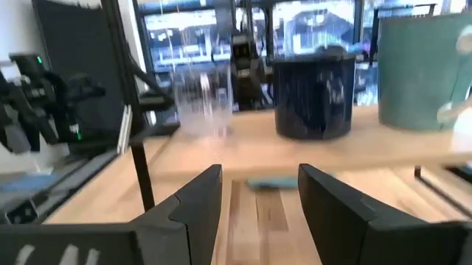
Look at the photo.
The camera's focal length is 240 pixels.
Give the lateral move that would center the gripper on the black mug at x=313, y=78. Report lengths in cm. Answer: From here, 6.1 cm to the right.
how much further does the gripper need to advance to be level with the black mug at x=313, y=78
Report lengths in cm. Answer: About 13.9 cm, forward only.
